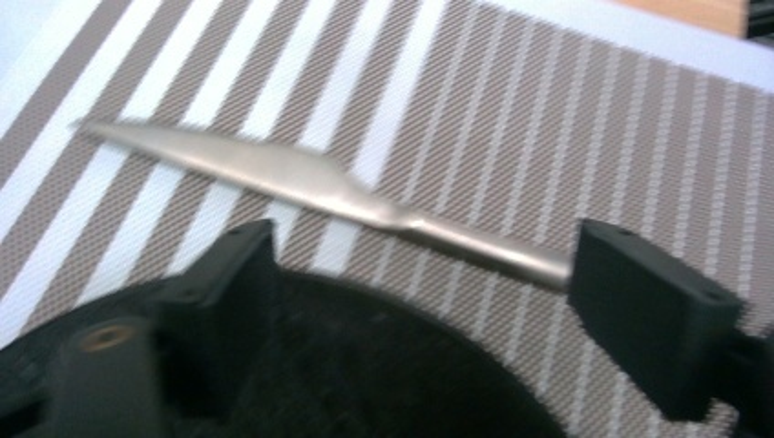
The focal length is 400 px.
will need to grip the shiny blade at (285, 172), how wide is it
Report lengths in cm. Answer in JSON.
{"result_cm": 1.6}
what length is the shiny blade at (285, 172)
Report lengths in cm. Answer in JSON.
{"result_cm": 10.2}
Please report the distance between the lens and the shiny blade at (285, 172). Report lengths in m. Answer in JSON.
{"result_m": 0.144}
